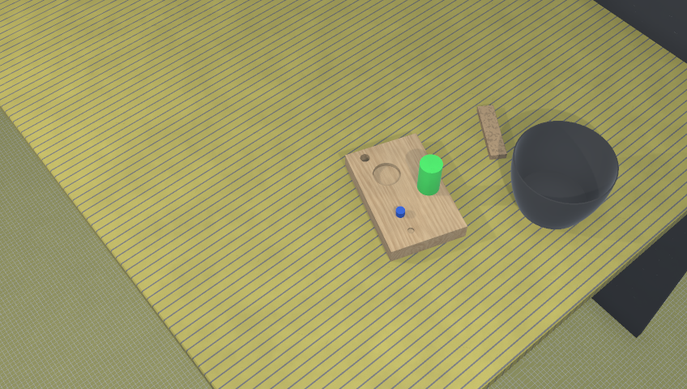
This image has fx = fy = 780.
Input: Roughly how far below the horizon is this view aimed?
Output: 56 degrees
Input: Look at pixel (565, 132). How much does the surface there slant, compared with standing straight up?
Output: 5 degrees
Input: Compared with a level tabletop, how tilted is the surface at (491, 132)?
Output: 0 degrees
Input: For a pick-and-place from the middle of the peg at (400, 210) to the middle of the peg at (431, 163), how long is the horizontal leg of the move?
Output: 6.6 cm
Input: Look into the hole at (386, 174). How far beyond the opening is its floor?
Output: 0.8 cm
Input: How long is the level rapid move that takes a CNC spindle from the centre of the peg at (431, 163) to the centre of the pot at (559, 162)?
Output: 19.0 cm
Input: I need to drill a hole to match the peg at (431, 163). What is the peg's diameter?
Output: 3.4 cm
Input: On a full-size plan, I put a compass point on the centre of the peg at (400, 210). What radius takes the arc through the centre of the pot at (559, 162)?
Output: 23.8 cm
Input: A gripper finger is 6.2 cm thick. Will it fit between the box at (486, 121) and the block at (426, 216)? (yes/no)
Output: yes
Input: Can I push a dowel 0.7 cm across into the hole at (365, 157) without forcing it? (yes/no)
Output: yes
